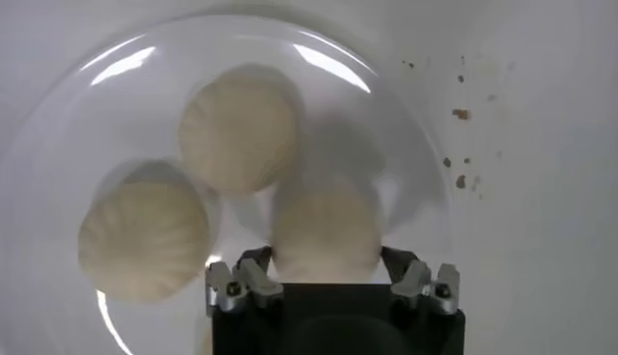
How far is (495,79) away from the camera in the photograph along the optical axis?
0.845ft

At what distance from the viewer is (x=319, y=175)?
0.245 m

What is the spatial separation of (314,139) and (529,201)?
7.37 inches

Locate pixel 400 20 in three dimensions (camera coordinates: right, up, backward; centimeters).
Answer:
(6.9, 12.5, -24.9)

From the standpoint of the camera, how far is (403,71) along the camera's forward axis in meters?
0.250

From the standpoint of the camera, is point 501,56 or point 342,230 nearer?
point 342,230

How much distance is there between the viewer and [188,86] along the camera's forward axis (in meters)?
0.229

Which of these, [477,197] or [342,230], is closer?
[342,230]

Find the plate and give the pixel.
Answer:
(406,145)

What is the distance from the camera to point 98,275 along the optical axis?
0.202 meters

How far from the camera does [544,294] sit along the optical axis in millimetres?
263

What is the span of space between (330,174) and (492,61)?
0.164 metres

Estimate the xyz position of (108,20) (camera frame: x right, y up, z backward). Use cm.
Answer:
(-14.8, 11.5, -22.7)

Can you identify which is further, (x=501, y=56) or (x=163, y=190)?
(x=501, y=56)

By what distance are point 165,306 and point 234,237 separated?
2.71 inches

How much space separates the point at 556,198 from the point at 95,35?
383mm

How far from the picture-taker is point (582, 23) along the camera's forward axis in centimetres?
26.4

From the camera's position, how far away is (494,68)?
0.844ft
